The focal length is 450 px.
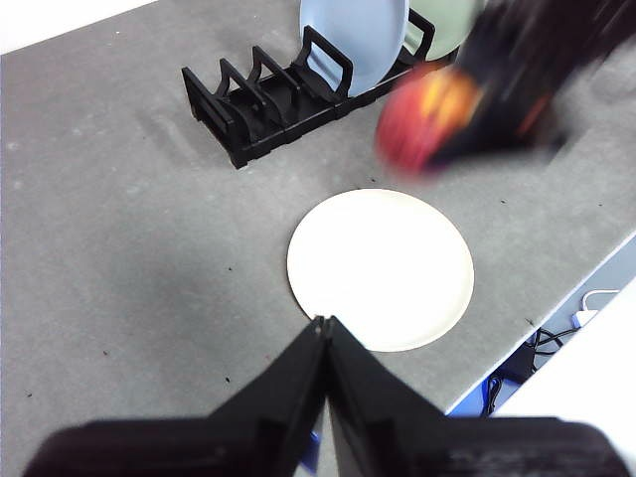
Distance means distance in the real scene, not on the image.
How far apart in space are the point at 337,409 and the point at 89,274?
0.47 meters

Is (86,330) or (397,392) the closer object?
(397,392)

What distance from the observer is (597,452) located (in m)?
0.05

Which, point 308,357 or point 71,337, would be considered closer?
point 308,357

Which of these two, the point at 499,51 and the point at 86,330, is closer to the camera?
the point at 499,51

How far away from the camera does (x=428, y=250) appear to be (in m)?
0.52

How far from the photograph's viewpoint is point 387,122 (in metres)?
0.28

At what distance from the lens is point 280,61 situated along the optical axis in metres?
0.70

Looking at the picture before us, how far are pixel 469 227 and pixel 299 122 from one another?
25.8cm

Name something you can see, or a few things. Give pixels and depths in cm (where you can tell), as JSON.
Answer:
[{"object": "apple", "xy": [423, 122]}, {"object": "plate", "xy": [382, 268], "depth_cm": 50.2}]

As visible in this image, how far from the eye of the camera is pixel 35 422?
41.1cm

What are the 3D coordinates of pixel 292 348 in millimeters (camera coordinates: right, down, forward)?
(-8, 26, 107)

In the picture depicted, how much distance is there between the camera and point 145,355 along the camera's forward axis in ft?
1.47

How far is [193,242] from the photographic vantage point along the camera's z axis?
0.52m

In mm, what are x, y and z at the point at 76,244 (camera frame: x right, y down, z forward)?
(-281, 7, 512)

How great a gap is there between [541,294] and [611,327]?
0.265 ft

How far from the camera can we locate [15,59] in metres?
0.68

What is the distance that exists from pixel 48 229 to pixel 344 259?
0.34m
